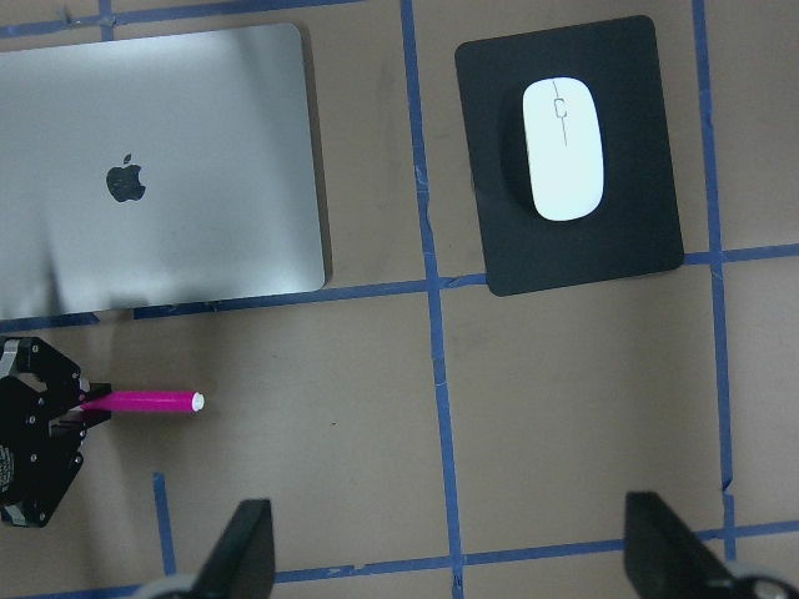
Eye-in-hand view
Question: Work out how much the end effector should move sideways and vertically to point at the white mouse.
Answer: 112 mm to the right, 161 mm up

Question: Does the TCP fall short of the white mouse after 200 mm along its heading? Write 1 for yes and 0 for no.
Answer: 1

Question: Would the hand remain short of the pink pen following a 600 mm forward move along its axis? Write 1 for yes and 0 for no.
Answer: 0

